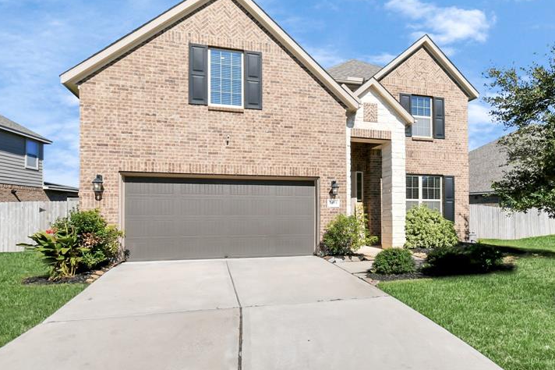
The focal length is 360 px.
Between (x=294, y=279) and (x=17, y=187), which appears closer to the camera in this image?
(x=294, y=279)

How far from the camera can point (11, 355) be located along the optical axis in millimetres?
4179

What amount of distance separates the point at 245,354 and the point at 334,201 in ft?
23.8

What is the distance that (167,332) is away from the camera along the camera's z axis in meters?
4.66

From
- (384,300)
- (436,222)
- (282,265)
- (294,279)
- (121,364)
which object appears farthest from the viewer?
(436,222)

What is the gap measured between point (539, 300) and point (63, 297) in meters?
8.08

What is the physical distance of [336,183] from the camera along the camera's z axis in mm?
10544

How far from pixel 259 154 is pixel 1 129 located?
1582 cm

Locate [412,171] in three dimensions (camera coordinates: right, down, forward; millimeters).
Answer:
(5265, -530, 13457)

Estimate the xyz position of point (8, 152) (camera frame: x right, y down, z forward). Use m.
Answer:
(-13.50, -1.60, 20.34)

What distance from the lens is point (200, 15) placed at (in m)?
10.5

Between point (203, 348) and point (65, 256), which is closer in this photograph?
point (203, 348)

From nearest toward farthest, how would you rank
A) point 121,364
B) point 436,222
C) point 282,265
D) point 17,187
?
point 121,364
point 282,265
point 436,222
point 17,187

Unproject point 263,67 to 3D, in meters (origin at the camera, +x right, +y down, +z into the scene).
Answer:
(-0.35, -3.37, 10.69)

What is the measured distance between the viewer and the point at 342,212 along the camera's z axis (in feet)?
35.2

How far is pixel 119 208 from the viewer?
984 centimetres

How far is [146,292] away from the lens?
674cm

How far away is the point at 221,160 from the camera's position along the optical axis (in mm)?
10248

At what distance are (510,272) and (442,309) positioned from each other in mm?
3547

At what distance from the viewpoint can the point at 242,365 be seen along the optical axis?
3.61 m

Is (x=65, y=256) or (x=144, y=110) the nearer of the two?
(x=65, y=256)

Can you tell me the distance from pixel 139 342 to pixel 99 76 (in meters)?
7.75

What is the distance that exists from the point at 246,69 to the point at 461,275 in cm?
780
